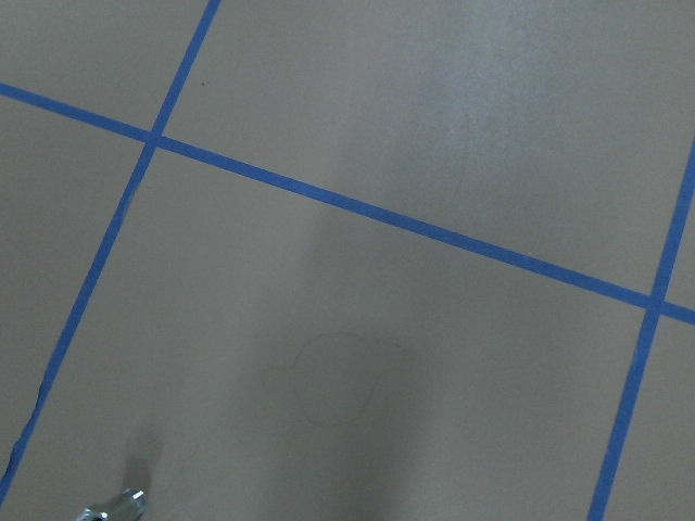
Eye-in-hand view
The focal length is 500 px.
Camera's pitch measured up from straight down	9°
